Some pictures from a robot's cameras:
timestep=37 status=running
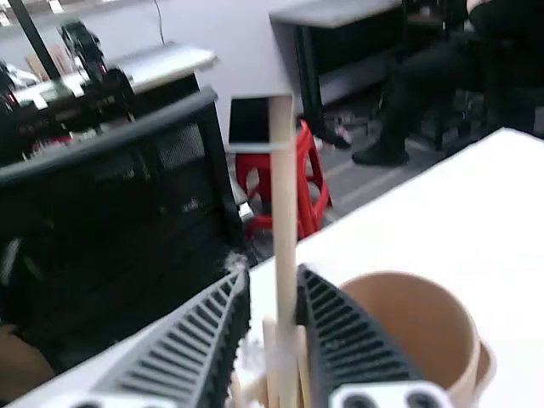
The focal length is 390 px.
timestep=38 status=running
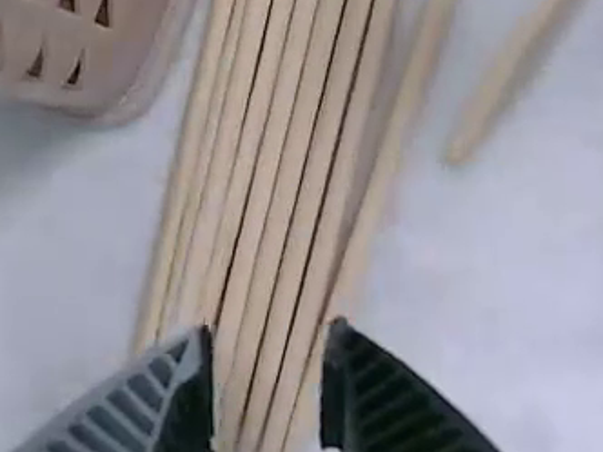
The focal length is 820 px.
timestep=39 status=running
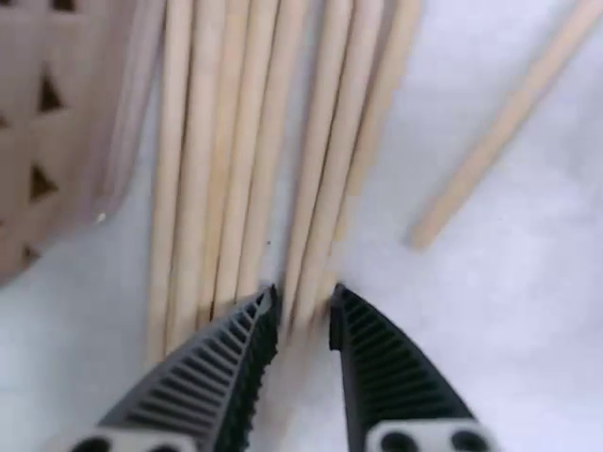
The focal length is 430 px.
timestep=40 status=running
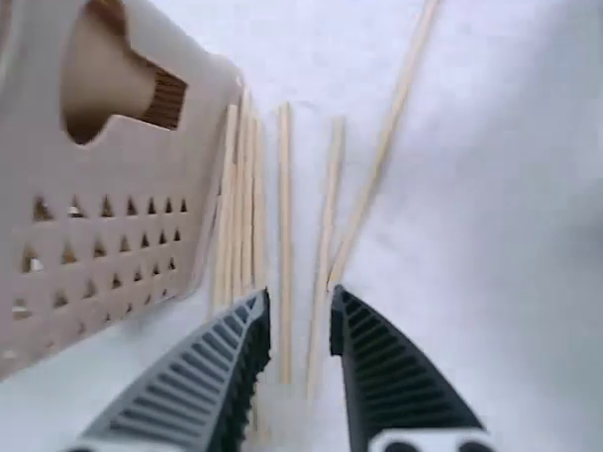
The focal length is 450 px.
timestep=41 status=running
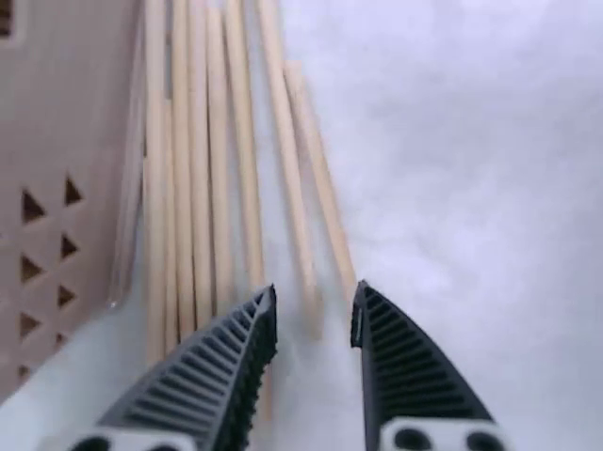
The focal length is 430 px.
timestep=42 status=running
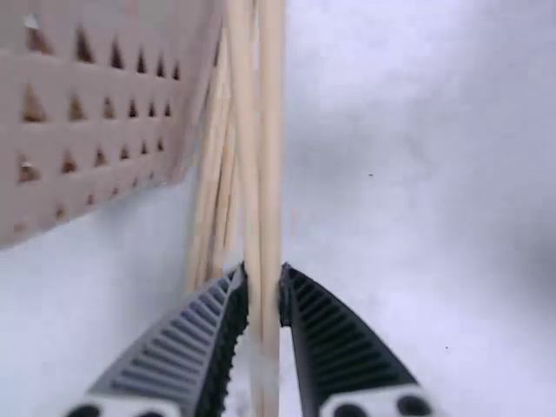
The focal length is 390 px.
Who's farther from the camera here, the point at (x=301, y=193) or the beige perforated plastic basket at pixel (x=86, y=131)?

point at (x=301, y=193)

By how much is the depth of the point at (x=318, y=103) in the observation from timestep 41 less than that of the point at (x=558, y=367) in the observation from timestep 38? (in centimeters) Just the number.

5.8

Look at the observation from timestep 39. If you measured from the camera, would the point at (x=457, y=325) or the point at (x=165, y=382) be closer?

point at (x=165, y=382)

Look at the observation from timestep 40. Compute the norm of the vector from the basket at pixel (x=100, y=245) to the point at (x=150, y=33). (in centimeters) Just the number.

8.2

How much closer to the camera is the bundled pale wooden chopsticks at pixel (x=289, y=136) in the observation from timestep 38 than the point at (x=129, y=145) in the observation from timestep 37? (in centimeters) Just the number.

28.3

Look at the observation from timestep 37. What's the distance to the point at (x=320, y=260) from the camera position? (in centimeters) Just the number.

43.8

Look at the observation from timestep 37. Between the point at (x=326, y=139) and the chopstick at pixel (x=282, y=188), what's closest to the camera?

chopstick at pixel (x=282, y=188)

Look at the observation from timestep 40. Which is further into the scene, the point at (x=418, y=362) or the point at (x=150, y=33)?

point at (x=150, y=33)

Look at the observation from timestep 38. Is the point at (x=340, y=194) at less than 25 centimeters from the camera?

Yes

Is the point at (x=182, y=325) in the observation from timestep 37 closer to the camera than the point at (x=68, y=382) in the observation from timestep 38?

Yes

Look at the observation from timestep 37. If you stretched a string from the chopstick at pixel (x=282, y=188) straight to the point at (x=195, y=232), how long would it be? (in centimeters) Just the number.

53.3

